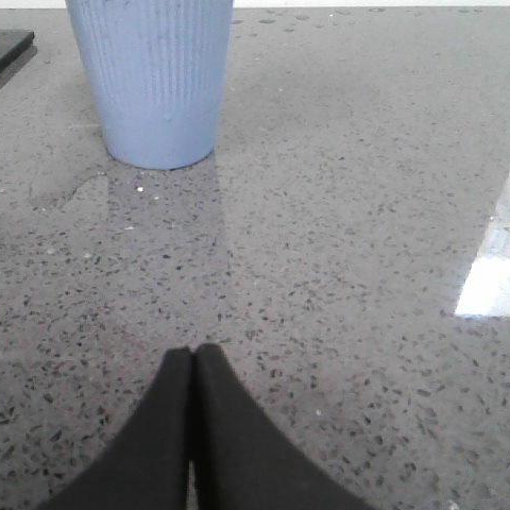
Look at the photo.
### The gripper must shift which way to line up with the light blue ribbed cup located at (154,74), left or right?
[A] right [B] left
B

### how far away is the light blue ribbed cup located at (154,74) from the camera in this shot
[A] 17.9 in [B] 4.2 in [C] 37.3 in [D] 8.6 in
D

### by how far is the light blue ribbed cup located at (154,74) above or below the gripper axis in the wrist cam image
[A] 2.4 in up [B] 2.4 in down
A

